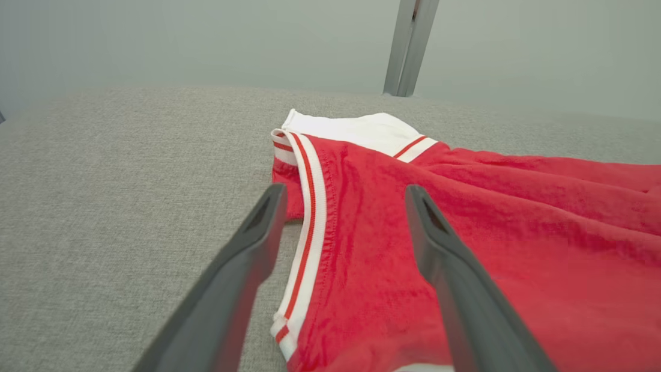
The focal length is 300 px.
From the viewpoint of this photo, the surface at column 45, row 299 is 15.7 centimeters away.
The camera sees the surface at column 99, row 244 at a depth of 18.3 centimeters.
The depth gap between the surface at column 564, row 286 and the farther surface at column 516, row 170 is 4.5 centimeters.
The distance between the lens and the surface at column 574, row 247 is 19.4 centimeters.
